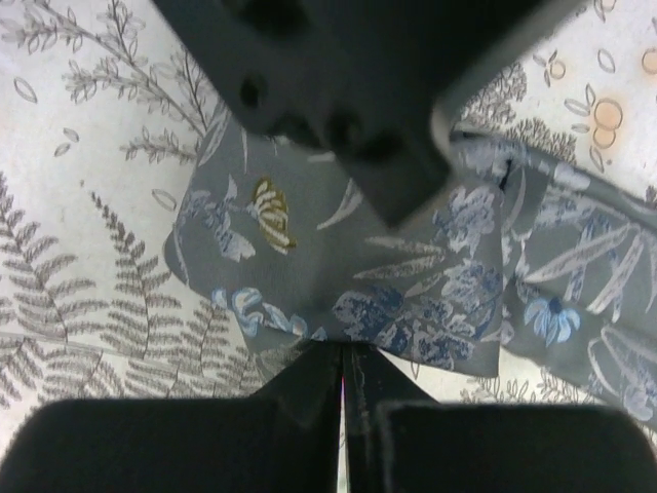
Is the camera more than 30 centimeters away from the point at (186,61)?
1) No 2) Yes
1
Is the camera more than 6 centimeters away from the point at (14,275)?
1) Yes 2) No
1
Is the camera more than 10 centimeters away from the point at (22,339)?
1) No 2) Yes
2
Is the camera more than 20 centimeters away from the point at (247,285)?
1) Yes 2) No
2
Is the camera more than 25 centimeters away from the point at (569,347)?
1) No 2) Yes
1
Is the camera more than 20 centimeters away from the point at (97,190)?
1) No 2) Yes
1
